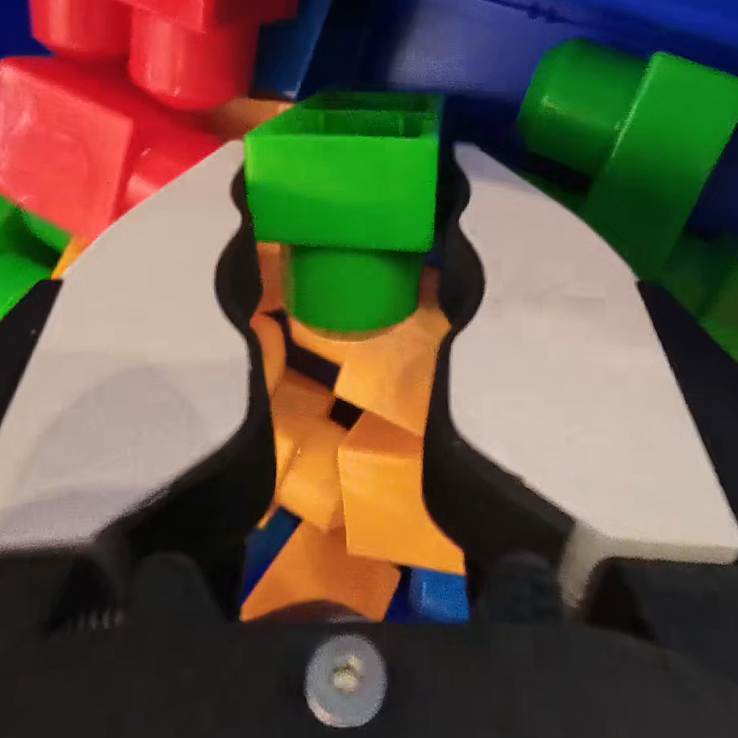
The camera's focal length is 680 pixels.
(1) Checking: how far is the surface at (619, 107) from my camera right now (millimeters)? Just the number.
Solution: 130
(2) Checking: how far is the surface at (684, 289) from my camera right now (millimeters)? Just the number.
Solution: 141
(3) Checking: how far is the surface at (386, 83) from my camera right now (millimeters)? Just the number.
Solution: 170
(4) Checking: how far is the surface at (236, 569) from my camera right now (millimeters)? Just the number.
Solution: 193
